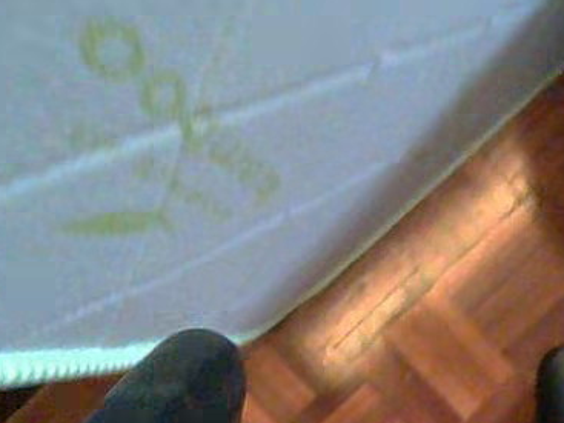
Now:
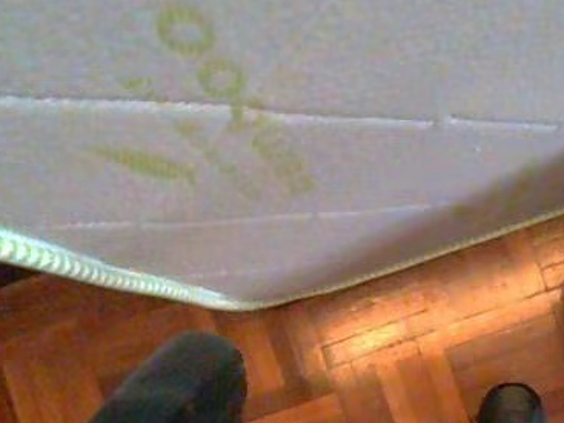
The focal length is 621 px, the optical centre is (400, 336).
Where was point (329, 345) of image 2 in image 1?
[340, 342]
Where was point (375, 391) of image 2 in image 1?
[402, 365]
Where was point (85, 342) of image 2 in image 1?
out of view
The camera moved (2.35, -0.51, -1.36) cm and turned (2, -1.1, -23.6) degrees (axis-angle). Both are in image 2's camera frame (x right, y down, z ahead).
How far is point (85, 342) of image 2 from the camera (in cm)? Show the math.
Same point in image 1: out of view, so can't triangulate
Depth ≈ 65.7 cm
